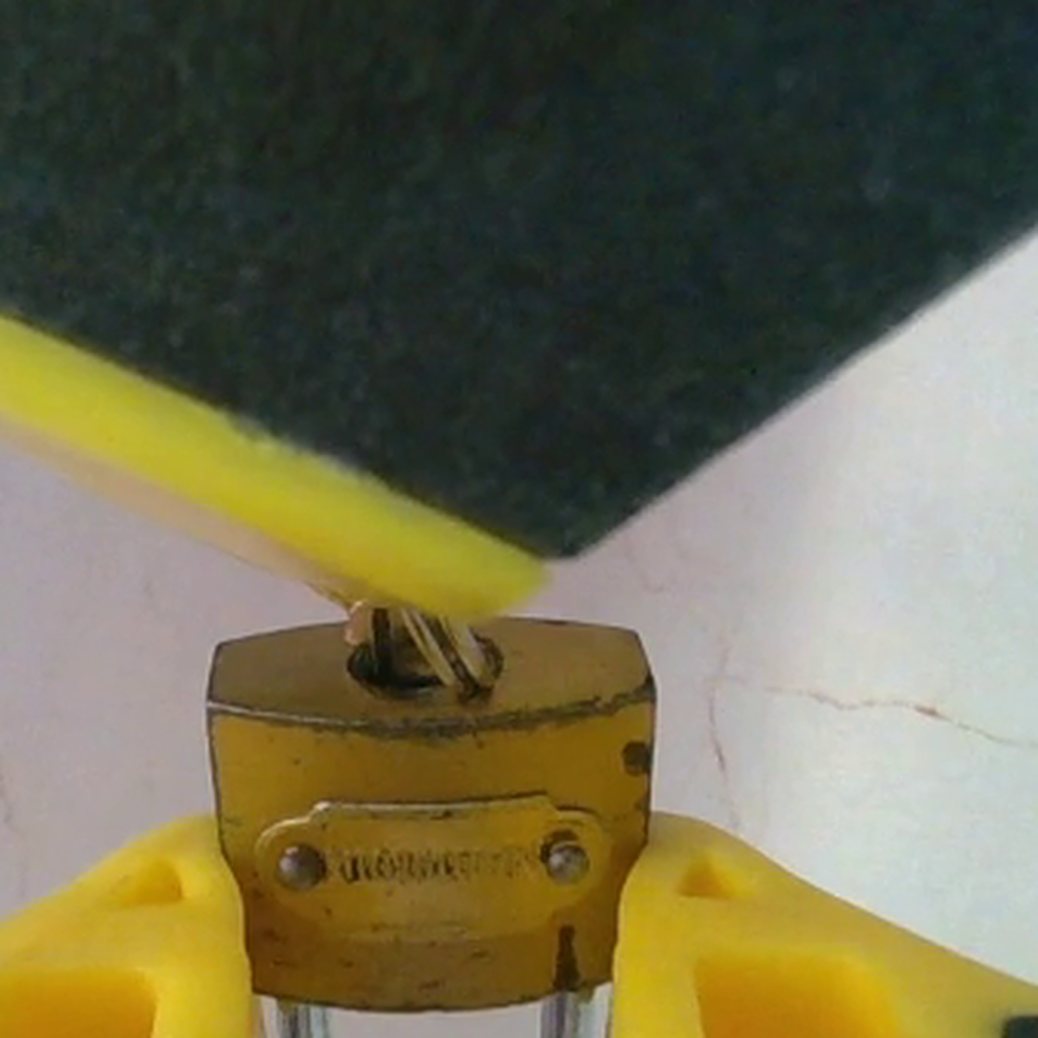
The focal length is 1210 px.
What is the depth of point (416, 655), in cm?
8.5
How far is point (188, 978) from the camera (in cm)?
7.0
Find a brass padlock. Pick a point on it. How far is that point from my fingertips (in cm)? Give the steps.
Where the fingertips would meet: pixel (439, 902), depth ≈ 9.4 cm
Brass padlock: pixel (428, 839), depth ≈ 8.0 cm
Ahead = object depth - fingertip depth = 8.0 - 9.4 = -1.4 cm
Right of the fingertips ≈ -0.1 cm
Down from the fingertips ≈ -0.9 cm
Straight-line distance = √(ahead² + right² + down²) = √((-1.4)² + (-0.1)² + (-0.9)²) = 1.7 cm
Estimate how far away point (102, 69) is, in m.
0.04
